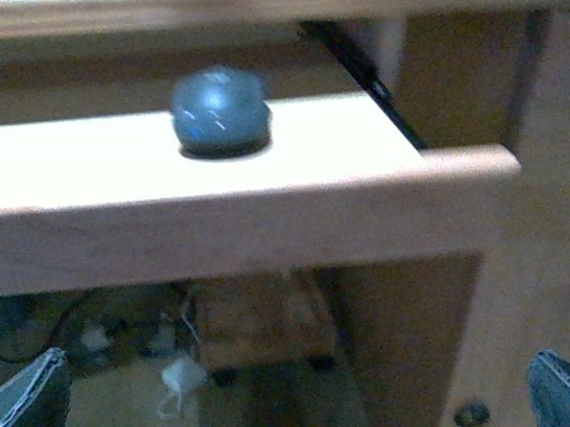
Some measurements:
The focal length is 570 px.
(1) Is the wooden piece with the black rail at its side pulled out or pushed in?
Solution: It is pulled out.
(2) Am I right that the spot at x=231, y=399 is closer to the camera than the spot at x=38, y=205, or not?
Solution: No.
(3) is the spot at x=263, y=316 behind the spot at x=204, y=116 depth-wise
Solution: Yes.
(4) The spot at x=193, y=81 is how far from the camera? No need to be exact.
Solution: About 0.32 m.
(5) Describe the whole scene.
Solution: A light wooden drawer or sliding shelf is pulled out, with a dark blue-grey rounded object on its pale surface and a black rail at its right side. Below it is a dim area with cords and a small white item, and gripper tips show in the two lower corners. The picture is rather blurry.
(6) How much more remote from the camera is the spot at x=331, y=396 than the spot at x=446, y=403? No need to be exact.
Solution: About 0.36 m.
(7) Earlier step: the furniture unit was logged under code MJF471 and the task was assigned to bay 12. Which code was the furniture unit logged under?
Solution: MJF471
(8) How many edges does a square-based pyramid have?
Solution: Eight edges
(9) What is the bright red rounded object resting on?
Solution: The rounded object is dark blue-grey, not red, and it rests on a pale flat surface.
